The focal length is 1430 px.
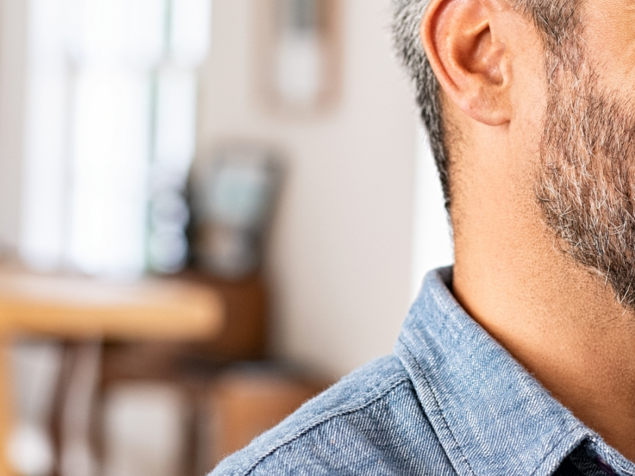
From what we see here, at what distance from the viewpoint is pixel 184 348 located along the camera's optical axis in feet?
17.1

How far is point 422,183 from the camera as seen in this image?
4.63 m

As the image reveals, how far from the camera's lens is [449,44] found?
3.58 feet

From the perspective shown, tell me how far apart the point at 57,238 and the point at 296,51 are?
2.26 metres

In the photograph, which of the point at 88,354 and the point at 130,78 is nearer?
the point at 88,354

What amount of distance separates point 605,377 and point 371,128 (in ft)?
12.7

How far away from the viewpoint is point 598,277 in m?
1.02

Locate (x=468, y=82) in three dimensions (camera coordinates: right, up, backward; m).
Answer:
(0.12, 0.12, -1.09)

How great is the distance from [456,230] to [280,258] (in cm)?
445

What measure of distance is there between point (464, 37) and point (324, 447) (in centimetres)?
36

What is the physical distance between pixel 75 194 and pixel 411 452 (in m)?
6.28

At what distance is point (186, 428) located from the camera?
5192 millimetres

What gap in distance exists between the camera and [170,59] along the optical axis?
6.38m

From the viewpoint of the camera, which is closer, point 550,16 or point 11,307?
point 550,16

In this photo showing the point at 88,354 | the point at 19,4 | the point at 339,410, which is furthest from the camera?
the point at 19,4

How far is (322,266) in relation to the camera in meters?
5.24

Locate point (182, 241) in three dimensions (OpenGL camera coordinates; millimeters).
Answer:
(-523, -14, -5675)

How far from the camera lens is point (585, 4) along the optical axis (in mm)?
1025

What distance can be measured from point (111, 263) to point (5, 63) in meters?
1.54

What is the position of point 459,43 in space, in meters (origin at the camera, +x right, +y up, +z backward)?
(0.11, 0.15, -1.09)

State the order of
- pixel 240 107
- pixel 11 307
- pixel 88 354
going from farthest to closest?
pixel 240 107
pixel 88 354
pixel 11 307

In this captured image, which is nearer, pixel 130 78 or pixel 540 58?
pixel 540 58

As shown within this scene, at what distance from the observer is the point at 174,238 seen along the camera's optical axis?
5800 mm
